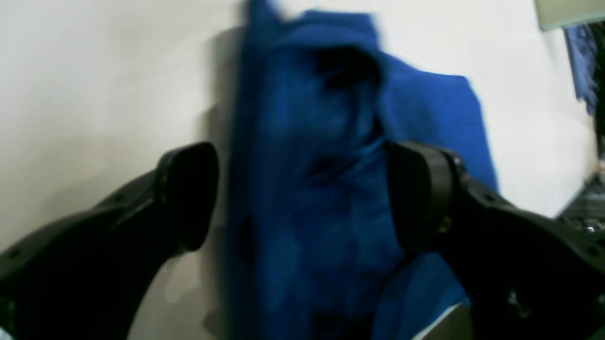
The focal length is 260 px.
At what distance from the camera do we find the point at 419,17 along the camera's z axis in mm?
216

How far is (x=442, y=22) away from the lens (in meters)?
0.234

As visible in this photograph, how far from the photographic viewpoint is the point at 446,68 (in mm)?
235
